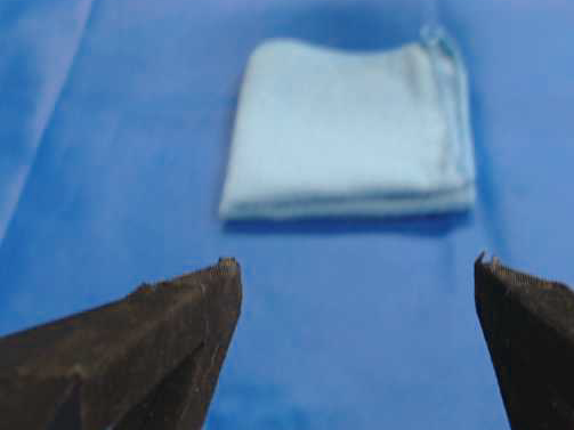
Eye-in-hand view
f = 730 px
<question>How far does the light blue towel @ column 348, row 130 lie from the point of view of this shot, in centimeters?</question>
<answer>44.3 centimeters</answer>
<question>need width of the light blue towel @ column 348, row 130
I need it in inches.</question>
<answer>5.8 inches</answer>
